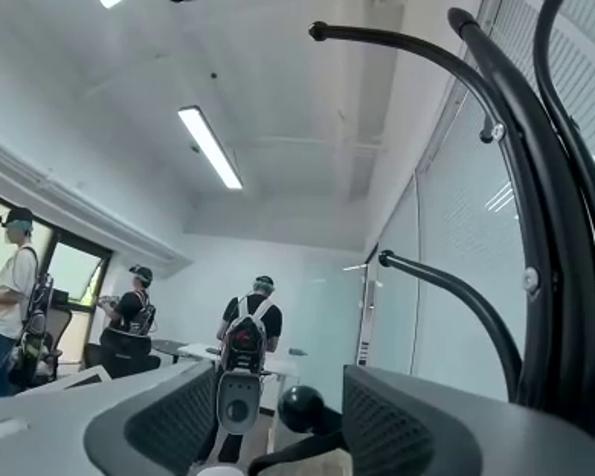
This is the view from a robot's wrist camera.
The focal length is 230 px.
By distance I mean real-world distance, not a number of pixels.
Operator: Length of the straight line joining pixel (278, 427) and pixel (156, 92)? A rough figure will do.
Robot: 448 cm
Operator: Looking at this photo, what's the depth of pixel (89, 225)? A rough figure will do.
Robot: 215 cm
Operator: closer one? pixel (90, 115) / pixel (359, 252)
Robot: pixel (90, 115)
